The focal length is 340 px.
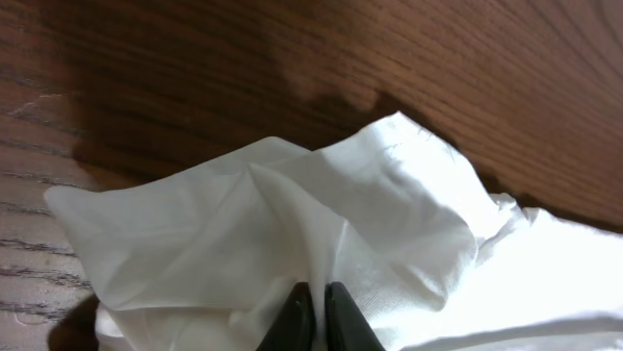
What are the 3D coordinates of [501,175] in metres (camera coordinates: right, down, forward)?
(0.119, 0.000, 0.207)

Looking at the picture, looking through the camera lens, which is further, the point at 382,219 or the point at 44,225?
the point at 382,219

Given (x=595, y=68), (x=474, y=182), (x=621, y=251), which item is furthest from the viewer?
(x=621, y=251)

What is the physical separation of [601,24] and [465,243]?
183 mm

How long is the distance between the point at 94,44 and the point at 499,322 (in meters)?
0.28

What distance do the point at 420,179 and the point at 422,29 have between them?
72 mm

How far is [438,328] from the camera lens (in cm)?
20.4

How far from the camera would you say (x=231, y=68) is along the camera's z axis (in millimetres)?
128

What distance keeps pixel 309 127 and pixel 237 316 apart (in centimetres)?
8.6

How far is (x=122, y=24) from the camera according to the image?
0.11 meters

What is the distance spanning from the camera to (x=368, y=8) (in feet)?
0.48

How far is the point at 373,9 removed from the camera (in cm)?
14.8

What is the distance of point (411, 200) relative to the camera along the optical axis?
16.4 cm

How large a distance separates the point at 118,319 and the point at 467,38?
0.20 m

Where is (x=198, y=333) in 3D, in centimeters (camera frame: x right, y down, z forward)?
(-4.6, 6.4, 13.7)

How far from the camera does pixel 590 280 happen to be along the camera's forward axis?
27.3 cm

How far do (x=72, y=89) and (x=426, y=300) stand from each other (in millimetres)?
175

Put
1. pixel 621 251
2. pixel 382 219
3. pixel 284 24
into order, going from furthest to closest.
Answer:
pixel 621 251 → pixel 382 219 → pixel 284 24

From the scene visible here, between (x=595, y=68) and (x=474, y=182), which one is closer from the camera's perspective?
(x=474, y=182)

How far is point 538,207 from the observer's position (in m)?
0.23

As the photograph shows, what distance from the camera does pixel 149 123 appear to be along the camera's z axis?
12.0 centimetres

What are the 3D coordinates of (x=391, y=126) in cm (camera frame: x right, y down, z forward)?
(3.7, -2.2, 15.4)

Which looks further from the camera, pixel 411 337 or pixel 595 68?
pixel 595 68
